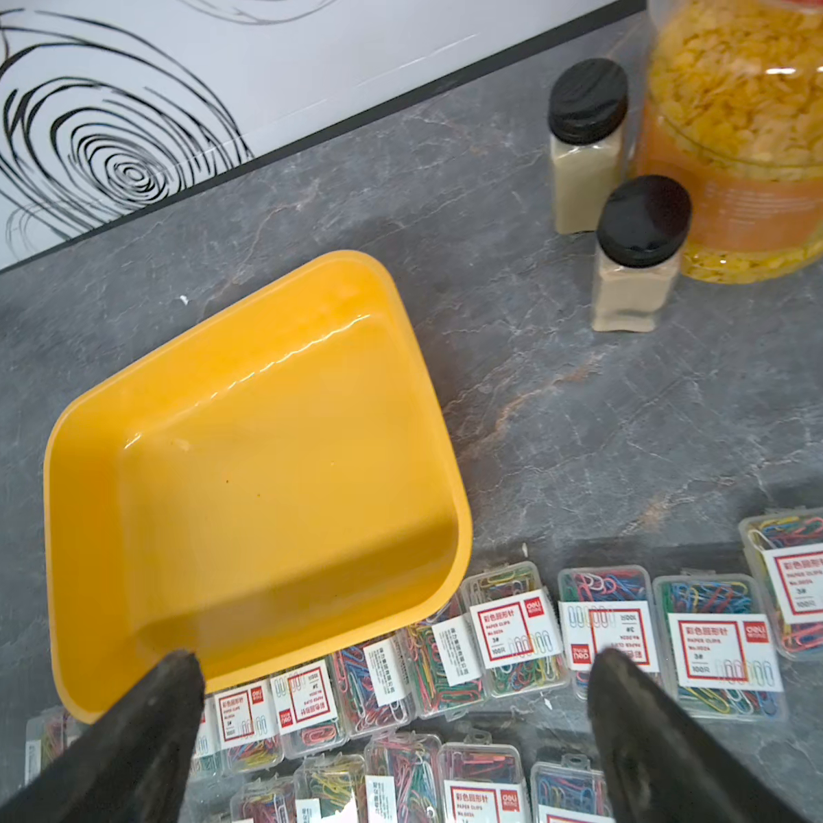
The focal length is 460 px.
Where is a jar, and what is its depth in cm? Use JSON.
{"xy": [588, 95], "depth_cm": 25.7}
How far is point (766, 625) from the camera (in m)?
0.246
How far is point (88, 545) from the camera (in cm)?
41.3
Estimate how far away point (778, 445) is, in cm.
28.1
